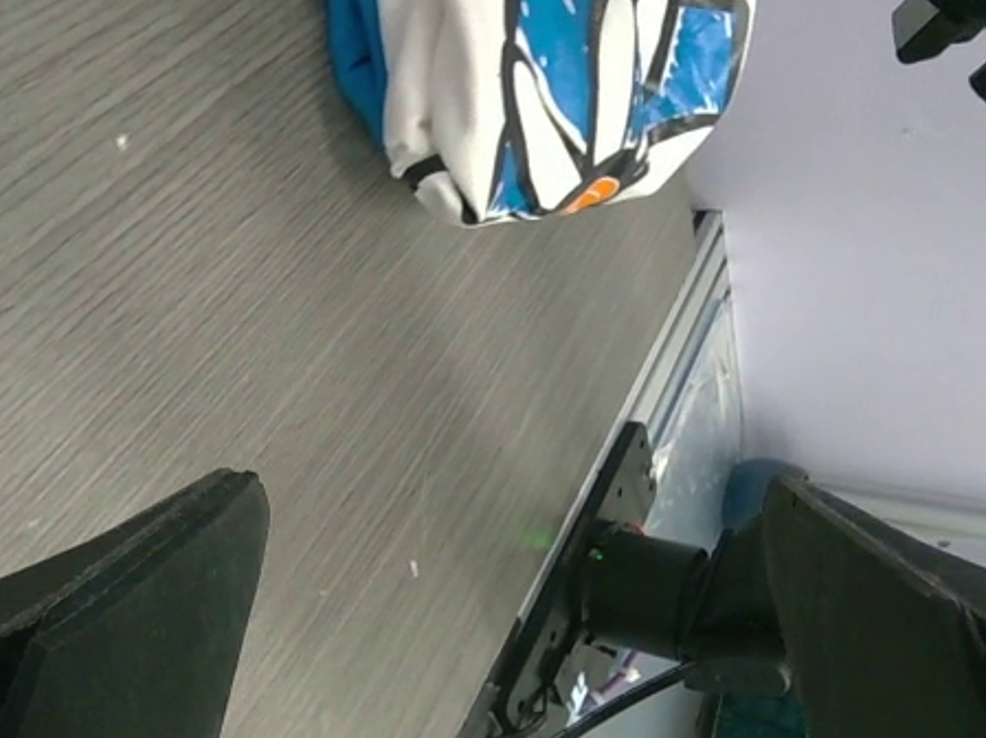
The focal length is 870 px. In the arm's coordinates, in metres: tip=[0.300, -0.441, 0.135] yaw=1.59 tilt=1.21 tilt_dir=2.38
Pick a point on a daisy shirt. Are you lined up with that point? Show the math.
Daisy shirt: pixel (565, 16)
Where the gripper would land, going straight down: (78, 425)
Offset right in the picture ~ 0.125 m
Offset up in the picture ~ 0.113 m
Picture right, in the arm's axes = (cos(yaw), sin(yaw)) = (cos(1.59), sin(1.59)) = (-0.019, 1.000)
Picture up, in the arm's axes = (-sin(yaw), cos(yaw)) = (-1.000, -0.019)
Move = offset right * picture right + offset up * picture up = 0.125 * (-0.019, 1.000) + 0.113 * (-1.000, -0.019) = (-0.115, 0.123) m
Target = tip + move = (0.300, -0.441) + (-0.115, 0.123) = (0.185, -0.318) m
Distance to move = sqrt((-0.115)**2 + 0.123**2) = 0.168 m
Lined up (within 0.02 m)? 0.168 >= 0.02, so no
